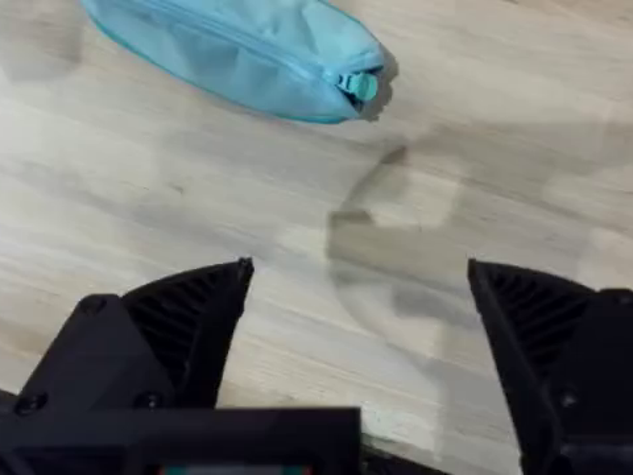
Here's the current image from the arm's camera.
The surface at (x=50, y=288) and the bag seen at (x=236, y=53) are 28.7 centimetres apart.
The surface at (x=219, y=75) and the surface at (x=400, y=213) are 17.0 centimetres apart.
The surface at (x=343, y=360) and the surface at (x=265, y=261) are 10.9 centimetres apart.
